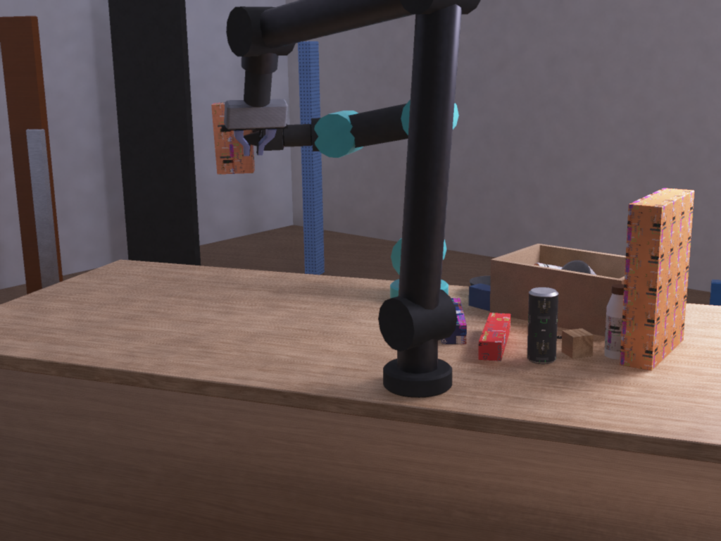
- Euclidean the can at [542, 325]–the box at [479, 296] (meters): 0.38
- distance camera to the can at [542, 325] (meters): 1.67
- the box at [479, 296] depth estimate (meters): 2.04
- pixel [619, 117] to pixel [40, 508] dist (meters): 3.28
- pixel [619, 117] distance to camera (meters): 4.53
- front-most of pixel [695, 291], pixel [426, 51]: pixel [426, 51]
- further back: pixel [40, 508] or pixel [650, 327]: pixel [40, 508]
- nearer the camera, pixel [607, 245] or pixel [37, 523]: pixel [37, 523]
